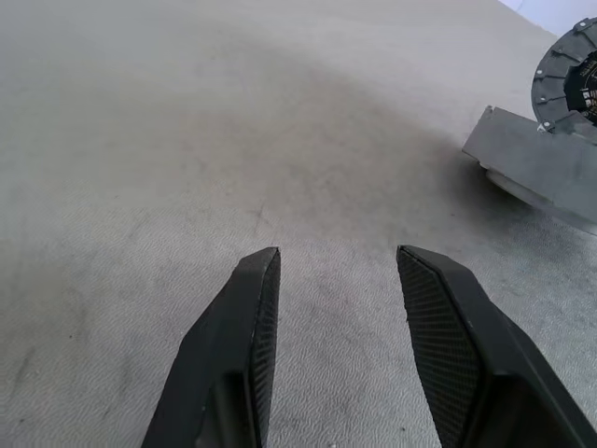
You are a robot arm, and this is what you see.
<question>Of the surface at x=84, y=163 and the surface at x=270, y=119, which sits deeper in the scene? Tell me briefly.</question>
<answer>The surface at x=270, y=119 sits farther back.</answer>
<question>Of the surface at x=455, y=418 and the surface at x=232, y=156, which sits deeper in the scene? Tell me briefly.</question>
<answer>The surface at x=232, y=156 sits farther back.</answer>
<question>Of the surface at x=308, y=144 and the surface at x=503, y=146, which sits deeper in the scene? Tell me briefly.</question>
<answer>The surface at x=308, y=144 sits farther back.</answer>
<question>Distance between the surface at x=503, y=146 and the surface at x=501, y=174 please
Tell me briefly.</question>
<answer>approx 1.3 centimeters</answer>
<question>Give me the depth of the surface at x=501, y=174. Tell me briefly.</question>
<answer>Its depth is about 16.6 centimeters.</answer>
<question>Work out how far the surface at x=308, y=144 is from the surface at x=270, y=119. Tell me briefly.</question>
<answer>Somewhere around 2.7 centimeters.</answer>
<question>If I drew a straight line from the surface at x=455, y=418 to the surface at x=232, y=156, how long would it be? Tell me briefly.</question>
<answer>Somewhere around 14.3 centimeters.</answer>
